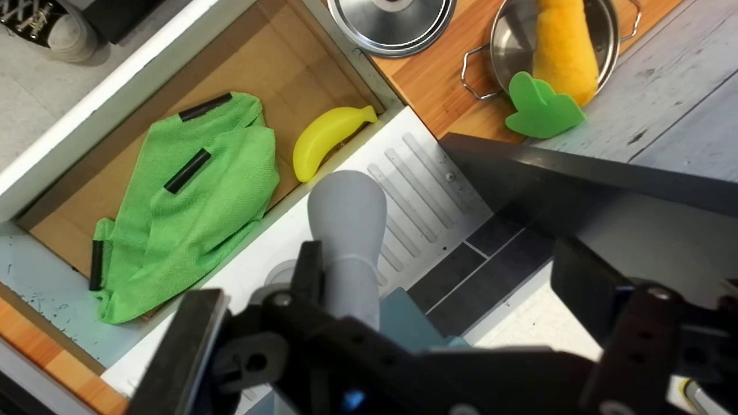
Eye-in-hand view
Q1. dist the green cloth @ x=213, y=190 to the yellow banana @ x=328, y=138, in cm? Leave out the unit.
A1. 11.6

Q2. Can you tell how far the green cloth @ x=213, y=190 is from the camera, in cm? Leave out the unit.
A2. 37.6

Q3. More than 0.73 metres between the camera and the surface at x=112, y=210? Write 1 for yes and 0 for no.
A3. 0

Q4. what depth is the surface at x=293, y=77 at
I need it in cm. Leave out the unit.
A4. 40.4

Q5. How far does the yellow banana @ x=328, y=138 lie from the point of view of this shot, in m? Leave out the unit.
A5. 0.408

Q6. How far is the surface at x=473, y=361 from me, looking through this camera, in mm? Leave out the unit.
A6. 93

